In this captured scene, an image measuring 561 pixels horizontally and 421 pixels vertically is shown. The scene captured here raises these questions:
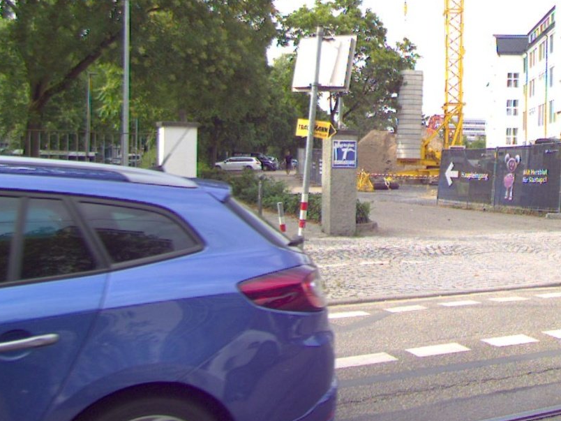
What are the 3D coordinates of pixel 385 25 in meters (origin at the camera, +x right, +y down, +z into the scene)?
(6.60, -11.22, 42.42)

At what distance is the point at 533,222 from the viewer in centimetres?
1497

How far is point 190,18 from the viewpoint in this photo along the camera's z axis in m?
18.6

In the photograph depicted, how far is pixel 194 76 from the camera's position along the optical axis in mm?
17898

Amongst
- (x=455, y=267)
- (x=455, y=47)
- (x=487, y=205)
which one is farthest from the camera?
(x=455, y=47)

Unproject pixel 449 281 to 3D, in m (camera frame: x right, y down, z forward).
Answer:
(2.19, 0.89, 8.72)

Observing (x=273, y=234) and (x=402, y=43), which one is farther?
(x=402, y=43)

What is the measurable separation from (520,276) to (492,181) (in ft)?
40.3

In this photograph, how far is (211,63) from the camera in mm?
18194

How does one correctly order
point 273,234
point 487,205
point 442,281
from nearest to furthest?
point 273,234 → point 442,281 → point 487,205

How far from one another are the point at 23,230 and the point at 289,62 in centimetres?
657

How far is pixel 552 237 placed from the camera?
12.8 meters

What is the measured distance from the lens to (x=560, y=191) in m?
20.2

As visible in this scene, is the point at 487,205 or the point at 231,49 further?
the point at 487,205

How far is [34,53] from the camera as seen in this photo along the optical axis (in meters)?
21.7

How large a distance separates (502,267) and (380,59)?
30.4m

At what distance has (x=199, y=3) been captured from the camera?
1872 cm

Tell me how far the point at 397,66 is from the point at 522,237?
93.6 ft

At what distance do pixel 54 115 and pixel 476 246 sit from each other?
44330mm

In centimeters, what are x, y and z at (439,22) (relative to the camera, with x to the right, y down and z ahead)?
(960, -1088, 4003)

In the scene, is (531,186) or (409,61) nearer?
(531,186)

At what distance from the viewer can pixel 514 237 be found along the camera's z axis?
12764mm

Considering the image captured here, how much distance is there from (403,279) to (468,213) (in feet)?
28.9
